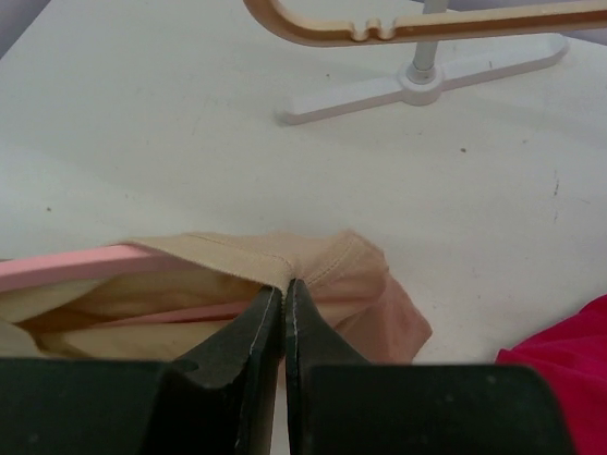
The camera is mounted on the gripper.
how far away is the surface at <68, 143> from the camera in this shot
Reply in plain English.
0.593 meters from the camera.
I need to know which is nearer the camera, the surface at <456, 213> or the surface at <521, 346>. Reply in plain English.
The surface at <521, 346>.
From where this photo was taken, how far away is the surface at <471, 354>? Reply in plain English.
Looks like 0.425 meters.
